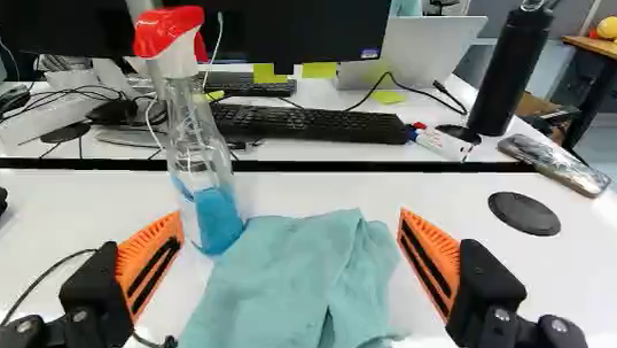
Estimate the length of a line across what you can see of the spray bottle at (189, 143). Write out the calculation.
True size ~ 25.9 cm
Edges: (164, 9), (210, 254)
Apparent size = sqrt((210 - 164)**2 + (254 - 9)**2) = 249 px
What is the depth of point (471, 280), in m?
0.109
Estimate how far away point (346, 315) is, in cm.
24.0
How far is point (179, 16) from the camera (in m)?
0.225
